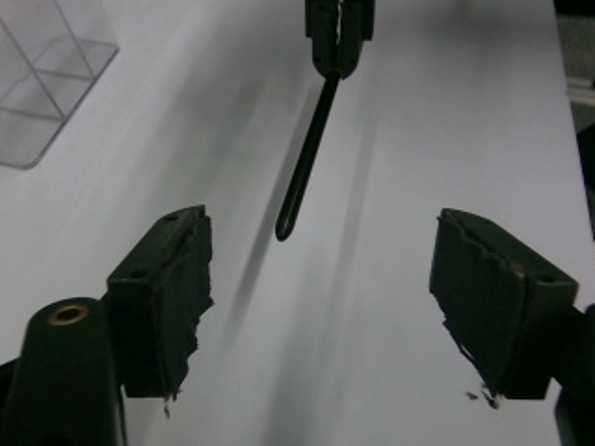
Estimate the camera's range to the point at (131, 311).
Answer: 2.7 in.
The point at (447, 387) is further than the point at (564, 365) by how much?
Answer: 4.4 in farther.
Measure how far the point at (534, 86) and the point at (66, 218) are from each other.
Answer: 12.5 in
